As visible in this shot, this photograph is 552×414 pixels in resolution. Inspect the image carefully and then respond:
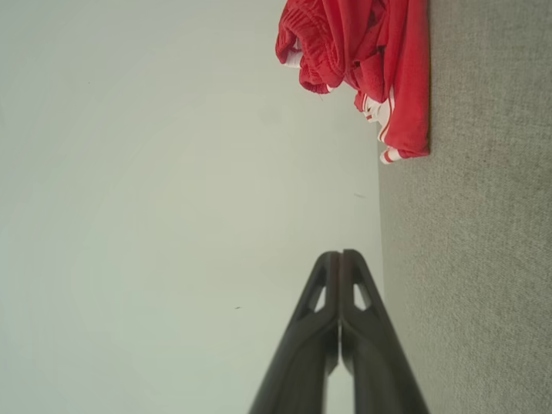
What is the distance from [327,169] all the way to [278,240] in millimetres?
141

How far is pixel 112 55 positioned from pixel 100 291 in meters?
0.363

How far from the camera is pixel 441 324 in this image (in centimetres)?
23.0

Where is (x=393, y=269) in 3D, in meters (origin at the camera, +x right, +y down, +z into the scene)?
(0.108, 0.058, 0.338)

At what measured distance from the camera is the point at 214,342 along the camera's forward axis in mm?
715

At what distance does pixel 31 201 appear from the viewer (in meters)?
0.611

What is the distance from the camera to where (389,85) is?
21.9 cm

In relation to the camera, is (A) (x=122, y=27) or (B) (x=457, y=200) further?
(A) (x=122, y=27)

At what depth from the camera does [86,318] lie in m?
0.693

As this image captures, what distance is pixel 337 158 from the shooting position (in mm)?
569

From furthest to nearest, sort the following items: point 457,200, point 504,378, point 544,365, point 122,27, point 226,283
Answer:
point 226,283
point 122,27
point 457,200
point 504,378
point 544,365

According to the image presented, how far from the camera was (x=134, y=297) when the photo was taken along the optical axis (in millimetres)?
674

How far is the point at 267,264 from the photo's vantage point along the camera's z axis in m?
0.646

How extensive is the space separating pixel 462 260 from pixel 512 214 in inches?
2.16

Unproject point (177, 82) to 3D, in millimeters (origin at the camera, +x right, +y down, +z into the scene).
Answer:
(-125, -162, 535)

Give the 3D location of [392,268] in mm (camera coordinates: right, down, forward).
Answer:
(109, 58, 344)

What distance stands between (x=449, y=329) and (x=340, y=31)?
7.43 inches

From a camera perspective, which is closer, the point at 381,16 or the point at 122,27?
the point at 381,16

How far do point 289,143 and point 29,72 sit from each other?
0.335 m

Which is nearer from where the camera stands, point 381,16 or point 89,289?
point 381,16

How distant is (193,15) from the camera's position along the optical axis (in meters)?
0.502

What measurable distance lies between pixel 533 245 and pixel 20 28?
60.5cm

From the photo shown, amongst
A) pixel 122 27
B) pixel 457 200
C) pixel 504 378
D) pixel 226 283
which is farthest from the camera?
pixel 226 283
